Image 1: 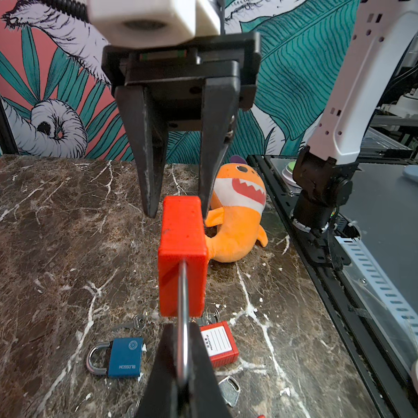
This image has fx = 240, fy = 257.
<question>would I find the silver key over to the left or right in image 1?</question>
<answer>left</answer>
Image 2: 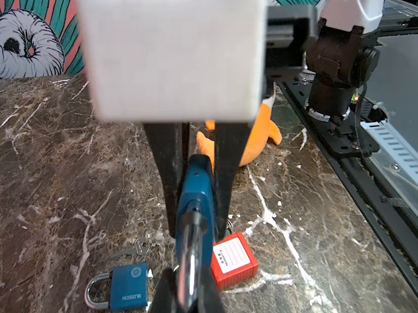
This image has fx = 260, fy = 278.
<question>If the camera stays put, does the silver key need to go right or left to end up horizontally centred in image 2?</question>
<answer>right</answer>
